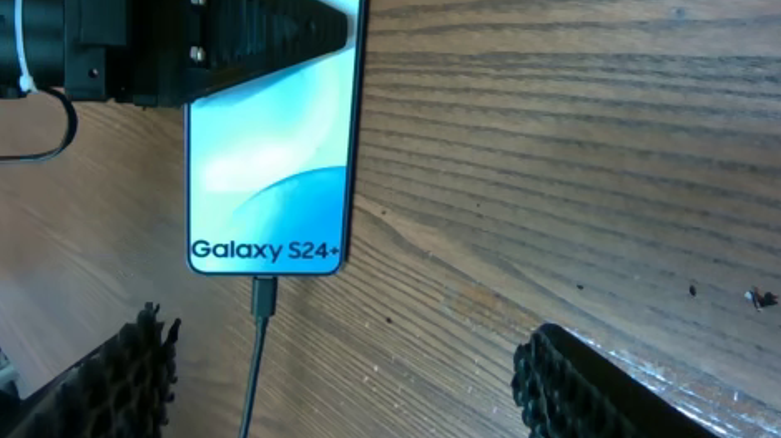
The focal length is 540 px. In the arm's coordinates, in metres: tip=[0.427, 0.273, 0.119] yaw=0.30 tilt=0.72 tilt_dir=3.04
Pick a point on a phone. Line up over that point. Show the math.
Phone: at (271, 130)
Where the gripper would land: (584, 204)
Error right in the image ~ -0.129 m
Error up in the image ~ 0.018 m
Image right, in the arm's axes = (cos(yaw), sin(yaw)) = (cos(0.30), sin(0.30)) = (0.955, 0.296)
Image up, in the arm's axes = (-sin(yaw), cos(yaw)) = (-0.296, 0.955)
Move = error right * image right + error up * image up = -0.129 * (0.955, 0.296) + 0.018 * (-0.296, 0.955) = (-0.129, -0.021) m
New position = tip + move = (0.427, 0.273) + (-0.129, -0.021) = (0.298, 0.252) m
Distance to move = sqrt((-0.129)**2 + (-0.021)**2) = 0.131 m
Lined up already (within 0.02 m)? 0.131 >= 0.02, so no
